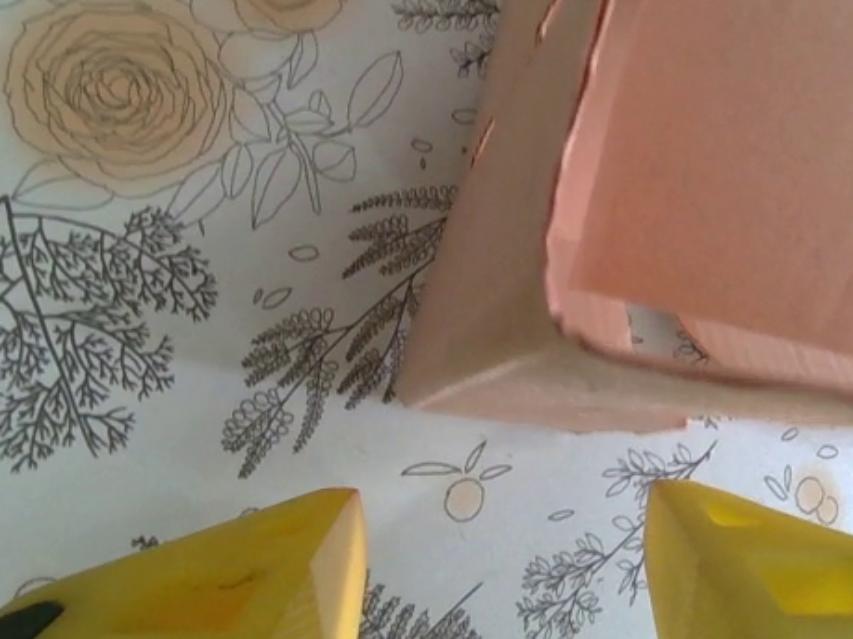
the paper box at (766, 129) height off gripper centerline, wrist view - 5 centimeters up
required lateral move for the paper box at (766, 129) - right
